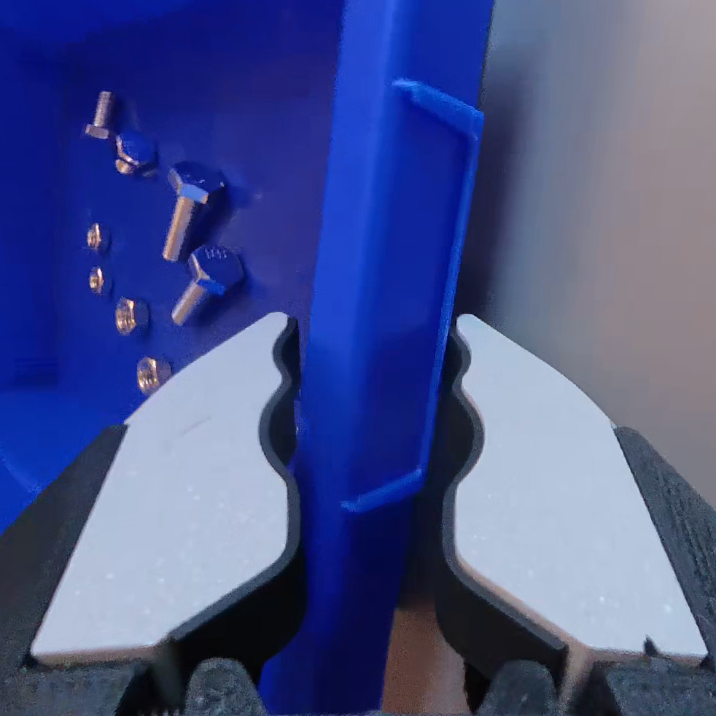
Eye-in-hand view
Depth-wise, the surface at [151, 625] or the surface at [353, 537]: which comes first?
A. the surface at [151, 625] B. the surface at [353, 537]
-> A
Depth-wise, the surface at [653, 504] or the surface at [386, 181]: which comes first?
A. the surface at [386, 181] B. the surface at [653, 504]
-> B
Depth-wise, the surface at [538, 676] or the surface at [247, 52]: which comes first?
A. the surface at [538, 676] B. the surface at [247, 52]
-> A
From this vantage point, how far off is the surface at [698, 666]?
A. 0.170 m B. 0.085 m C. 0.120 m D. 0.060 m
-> D
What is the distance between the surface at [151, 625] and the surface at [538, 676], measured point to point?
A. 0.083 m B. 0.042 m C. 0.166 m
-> B
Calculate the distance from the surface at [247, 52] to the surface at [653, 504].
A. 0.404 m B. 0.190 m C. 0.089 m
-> B
